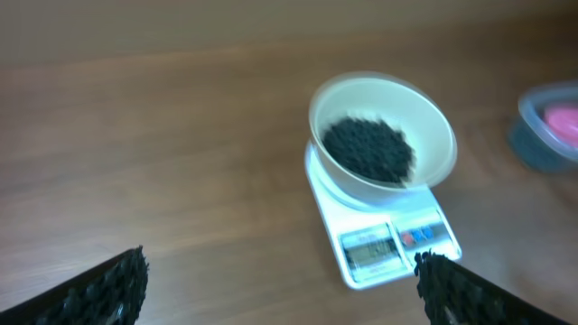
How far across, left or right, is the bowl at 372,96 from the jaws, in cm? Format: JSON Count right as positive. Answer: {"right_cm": 11}
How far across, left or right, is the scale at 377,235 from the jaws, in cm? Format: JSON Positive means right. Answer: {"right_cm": 11}
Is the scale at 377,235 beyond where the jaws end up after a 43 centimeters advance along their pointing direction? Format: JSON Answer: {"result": false}
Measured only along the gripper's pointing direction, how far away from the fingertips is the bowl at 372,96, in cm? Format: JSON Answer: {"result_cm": 33}
